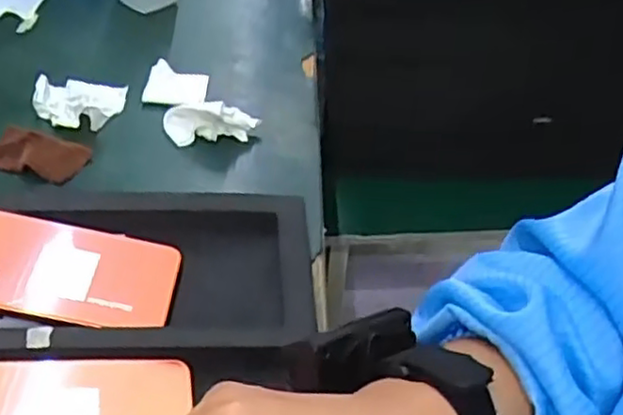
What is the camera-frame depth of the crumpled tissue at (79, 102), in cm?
58.6
